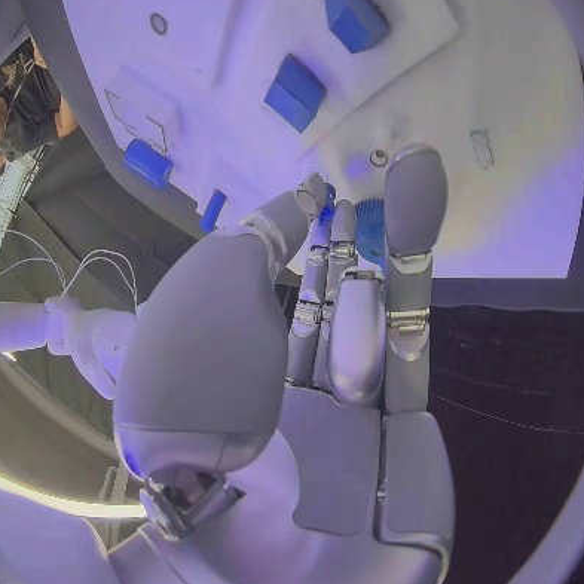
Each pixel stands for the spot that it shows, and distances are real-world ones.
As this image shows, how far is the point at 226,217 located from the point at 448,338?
74.3cm

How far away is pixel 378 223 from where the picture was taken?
133 mm

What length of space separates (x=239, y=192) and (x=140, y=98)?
124mm

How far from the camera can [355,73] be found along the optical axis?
0.198ft

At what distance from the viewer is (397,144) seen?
87mm

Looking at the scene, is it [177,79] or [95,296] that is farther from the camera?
[95,296]

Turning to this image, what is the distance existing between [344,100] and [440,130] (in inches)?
1.88

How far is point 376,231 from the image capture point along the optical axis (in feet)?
0.448

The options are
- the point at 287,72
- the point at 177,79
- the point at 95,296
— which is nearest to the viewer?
the point at 287,72

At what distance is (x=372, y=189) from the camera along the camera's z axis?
0.417 ft

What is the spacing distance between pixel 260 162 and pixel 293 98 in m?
0.089

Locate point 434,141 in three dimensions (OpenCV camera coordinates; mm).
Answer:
(72, -56, 74)

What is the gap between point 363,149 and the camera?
0.332ft

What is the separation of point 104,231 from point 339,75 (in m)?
1.519

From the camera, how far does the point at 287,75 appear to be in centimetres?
6.4

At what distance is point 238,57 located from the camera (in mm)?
72

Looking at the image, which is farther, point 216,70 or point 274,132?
point 274,132

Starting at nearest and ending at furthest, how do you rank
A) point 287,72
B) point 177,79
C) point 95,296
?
point 287,72
point 177,79
point 95,296

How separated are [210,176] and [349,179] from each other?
15.6 cm

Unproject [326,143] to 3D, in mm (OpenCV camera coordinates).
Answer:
(22, -73, 109)

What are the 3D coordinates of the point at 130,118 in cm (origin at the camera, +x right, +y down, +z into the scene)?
(-14.5, -12.4, 11.5)

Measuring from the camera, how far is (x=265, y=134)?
117mm
